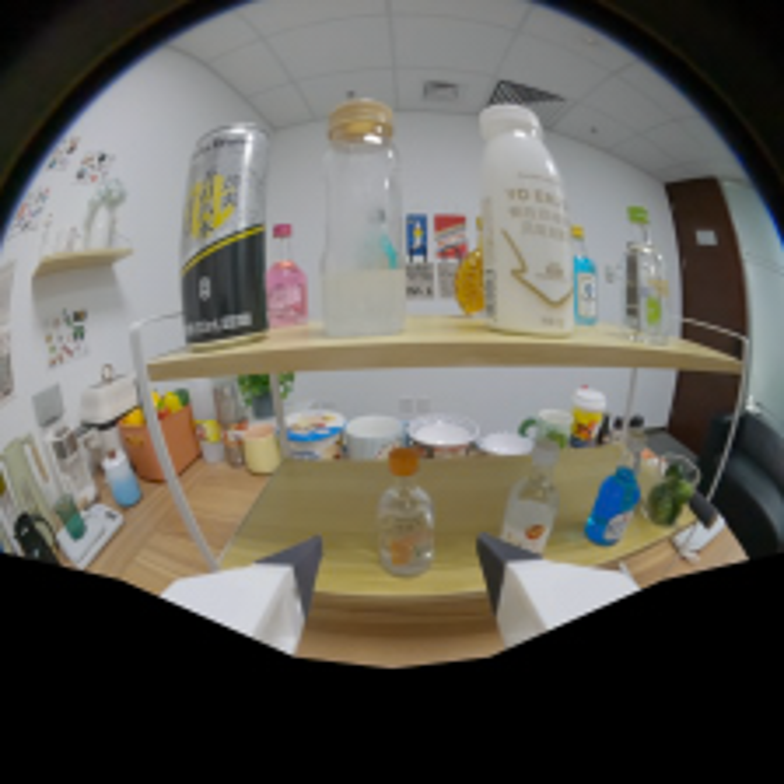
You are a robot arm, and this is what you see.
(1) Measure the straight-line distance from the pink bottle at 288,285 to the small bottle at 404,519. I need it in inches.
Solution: I'd say 8.2 inches.
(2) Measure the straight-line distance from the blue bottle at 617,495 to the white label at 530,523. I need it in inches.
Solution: I'd say 3.2 inches.
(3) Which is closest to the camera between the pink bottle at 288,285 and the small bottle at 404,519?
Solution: The small bottle is closer to the camera.
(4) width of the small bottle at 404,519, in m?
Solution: Roughly 0.034 metres.
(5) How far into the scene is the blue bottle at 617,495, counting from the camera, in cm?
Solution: 17.8 centimetres from the camera.
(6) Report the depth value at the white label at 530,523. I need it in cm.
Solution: The white label at 530,523 sits about 17.7 centimetres away.
